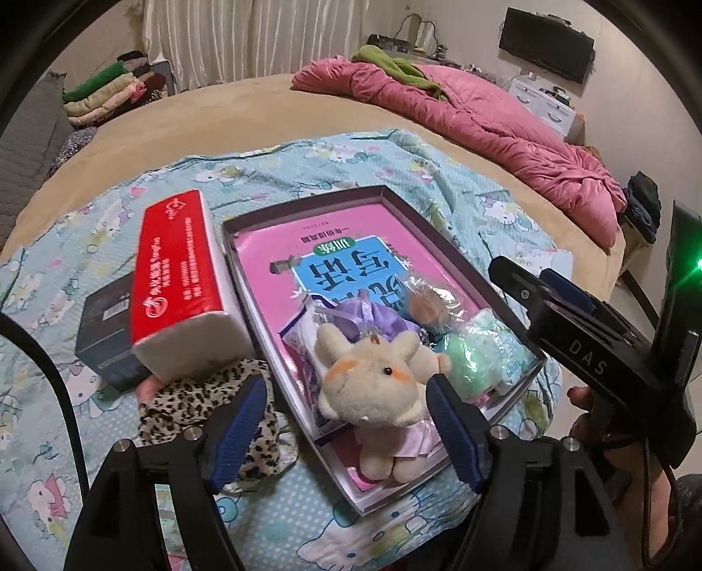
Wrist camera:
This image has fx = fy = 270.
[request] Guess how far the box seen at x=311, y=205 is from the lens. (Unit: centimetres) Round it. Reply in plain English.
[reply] It's roughly 31 centimeters from the lens.
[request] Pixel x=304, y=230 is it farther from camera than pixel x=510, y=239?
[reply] no
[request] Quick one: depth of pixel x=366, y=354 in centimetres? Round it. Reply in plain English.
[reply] Depth: 14 centimeters.
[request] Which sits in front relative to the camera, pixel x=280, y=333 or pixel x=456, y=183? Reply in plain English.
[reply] It's pixel x=280, y=333.
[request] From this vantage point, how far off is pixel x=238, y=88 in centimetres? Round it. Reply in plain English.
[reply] Looks like 87 centimeters.
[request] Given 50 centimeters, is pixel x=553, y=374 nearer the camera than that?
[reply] yes
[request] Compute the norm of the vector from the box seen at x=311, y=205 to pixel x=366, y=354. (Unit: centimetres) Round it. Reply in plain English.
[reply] roughly 23 centimeters
